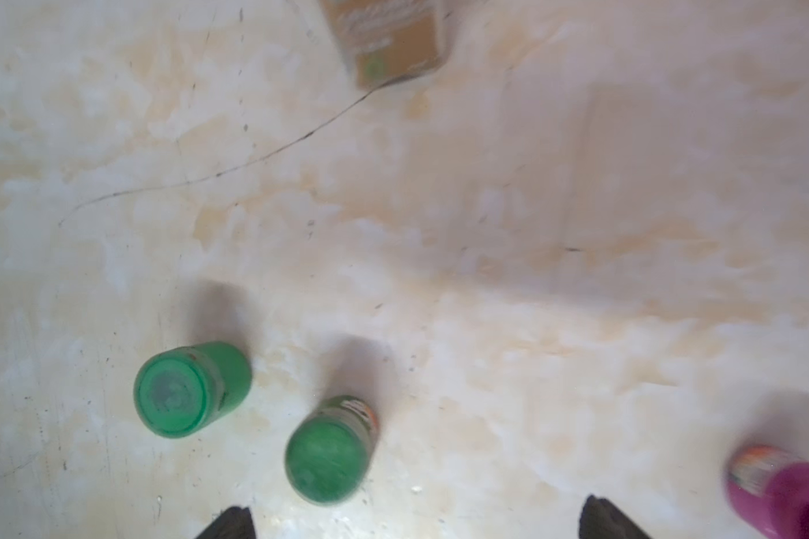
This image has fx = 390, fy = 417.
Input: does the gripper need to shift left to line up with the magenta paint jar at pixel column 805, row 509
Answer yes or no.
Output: no
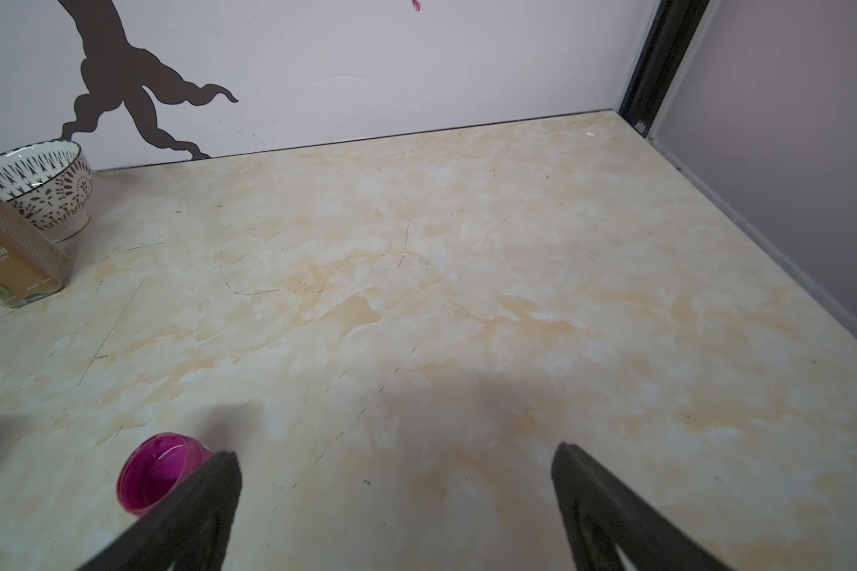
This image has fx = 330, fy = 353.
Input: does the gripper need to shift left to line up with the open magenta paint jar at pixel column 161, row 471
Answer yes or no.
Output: yes
